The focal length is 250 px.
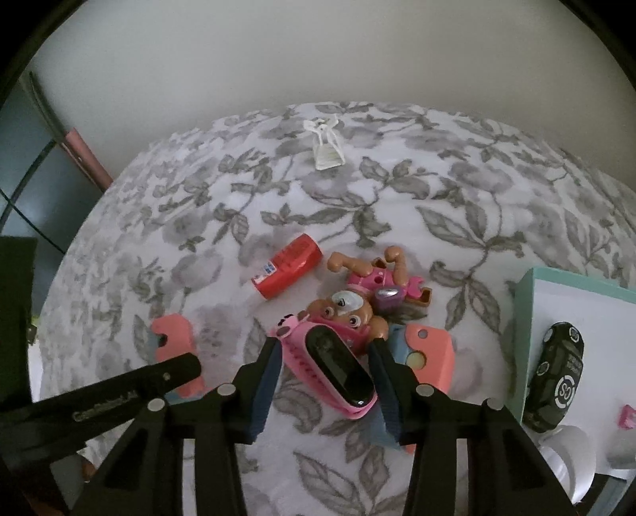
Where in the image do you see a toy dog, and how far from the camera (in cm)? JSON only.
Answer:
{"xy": [357, 301], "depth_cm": 13.1}

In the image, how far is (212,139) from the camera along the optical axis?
1.198 ft

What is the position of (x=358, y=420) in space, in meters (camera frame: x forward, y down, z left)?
(0.126, 0.083, -0.021)

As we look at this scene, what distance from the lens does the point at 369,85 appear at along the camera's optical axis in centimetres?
30.2

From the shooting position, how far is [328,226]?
0.20 metres

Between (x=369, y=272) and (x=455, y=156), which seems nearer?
(x=369, y=272)

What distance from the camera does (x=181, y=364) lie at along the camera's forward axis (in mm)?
133

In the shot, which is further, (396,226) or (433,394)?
(396,226)

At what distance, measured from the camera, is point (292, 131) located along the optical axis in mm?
296

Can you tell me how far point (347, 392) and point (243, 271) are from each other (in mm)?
136

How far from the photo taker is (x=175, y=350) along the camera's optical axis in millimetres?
150

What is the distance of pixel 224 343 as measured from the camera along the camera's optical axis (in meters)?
0.17

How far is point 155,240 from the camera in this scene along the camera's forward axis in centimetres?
25.4

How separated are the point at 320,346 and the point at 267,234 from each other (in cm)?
13.4

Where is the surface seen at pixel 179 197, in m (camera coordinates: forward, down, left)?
(0.290, -0.116, 0.203)

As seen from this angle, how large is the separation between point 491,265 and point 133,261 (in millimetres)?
385

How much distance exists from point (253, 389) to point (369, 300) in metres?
0.08

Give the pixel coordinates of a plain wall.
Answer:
[318, 59]

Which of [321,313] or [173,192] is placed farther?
[173,192]
